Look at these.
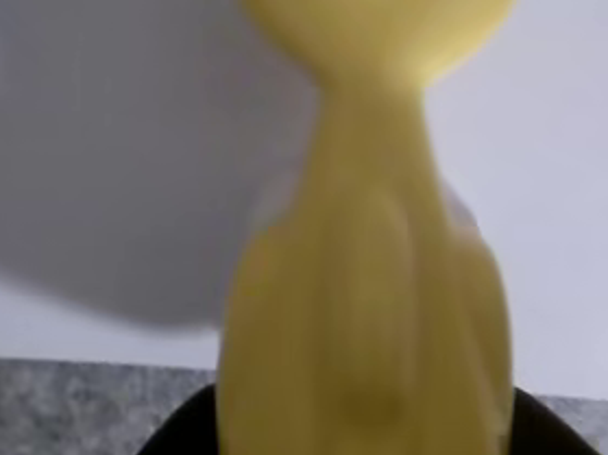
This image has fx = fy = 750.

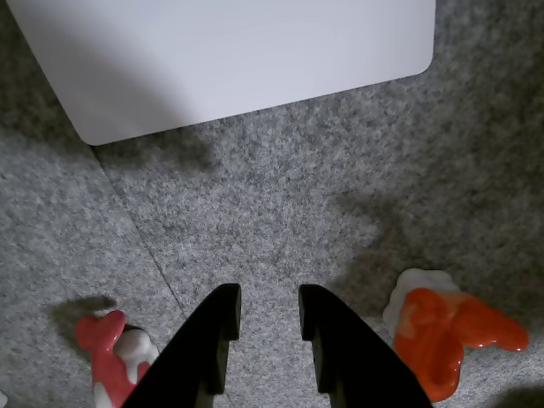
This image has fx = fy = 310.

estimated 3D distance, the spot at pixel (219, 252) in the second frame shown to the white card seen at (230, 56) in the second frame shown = 12 cm
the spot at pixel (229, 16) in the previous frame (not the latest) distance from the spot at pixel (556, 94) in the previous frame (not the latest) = 7 cm
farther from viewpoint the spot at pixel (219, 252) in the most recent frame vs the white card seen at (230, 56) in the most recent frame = The spot at pixel (219, 252) in the most recent frame
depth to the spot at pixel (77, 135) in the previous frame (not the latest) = 16 cm
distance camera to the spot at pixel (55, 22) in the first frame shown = 15 cm
